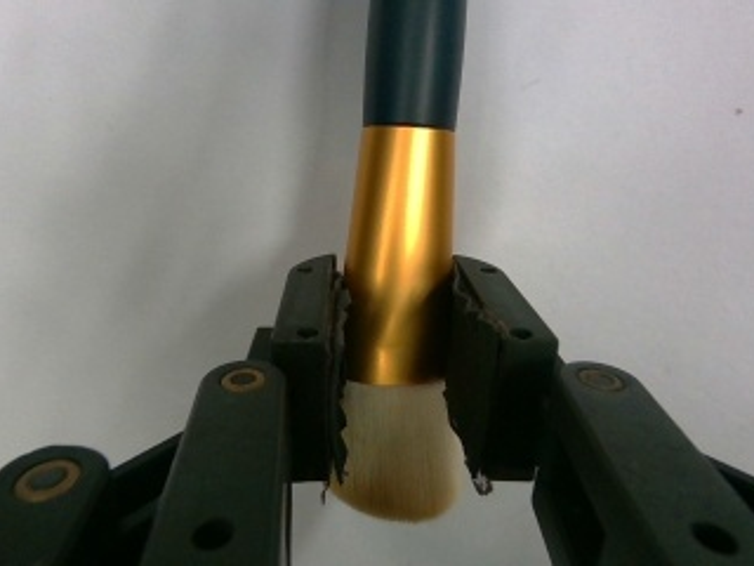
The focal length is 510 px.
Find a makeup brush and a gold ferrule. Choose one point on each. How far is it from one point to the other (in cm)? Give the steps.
Makeup brush: pixel (397, 486), depth ≈ 9.5 cm
Gold ferrule: pixel (397, 262), depth ≈ 9.3 cm
Gap across the image ≈ 4.2 cm
Depth gap = 9.5 − 9.3 = 0.2 cm
Distance = √(gap across the image² + depth gap²) = √(4.2² + 0.2²) = 4.2 cm
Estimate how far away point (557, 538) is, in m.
0.070
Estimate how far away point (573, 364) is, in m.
0.076
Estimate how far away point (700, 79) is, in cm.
11.1
